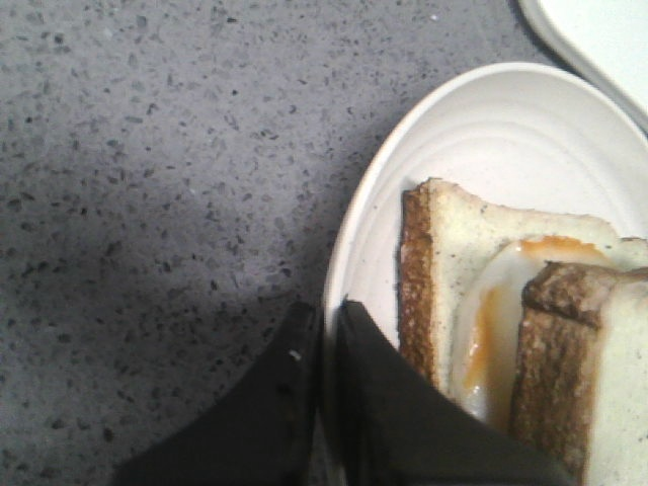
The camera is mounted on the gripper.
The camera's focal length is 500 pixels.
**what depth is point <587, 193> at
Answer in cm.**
20.8

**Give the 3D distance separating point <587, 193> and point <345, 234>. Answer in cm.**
13.3

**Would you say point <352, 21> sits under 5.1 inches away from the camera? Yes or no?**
no

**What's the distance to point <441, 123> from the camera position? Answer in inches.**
6.8

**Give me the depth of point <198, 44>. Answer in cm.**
13.7

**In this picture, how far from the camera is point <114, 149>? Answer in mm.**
121

